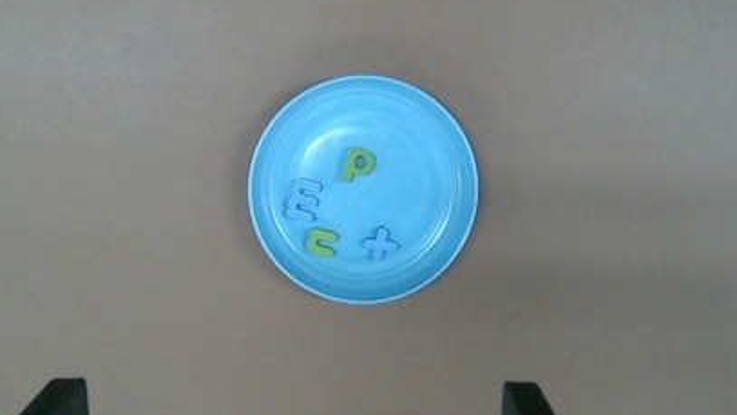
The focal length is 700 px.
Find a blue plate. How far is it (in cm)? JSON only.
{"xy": [424, 167], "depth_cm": 63.1}
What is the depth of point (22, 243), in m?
0.626
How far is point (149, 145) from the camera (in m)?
0.625
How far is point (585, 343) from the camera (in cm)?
65.2
